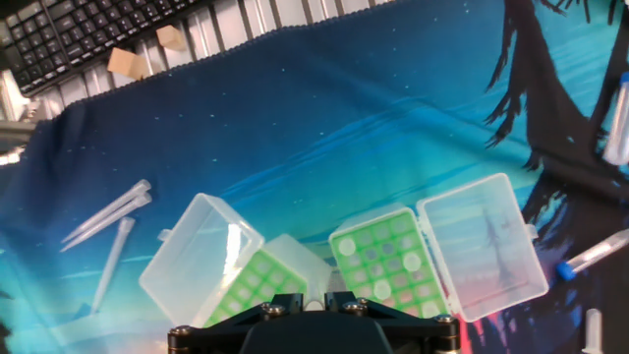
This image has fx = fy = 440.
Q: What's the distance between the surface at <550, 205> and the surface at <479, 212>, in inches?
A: 3.3 inches
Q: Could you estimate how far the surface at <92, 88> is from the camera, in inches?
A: 24.1 inches
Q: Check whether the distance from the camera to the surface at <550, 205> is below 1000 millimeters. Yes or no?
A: Yes
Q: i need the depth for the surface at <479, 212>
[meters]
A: 0.549 meters
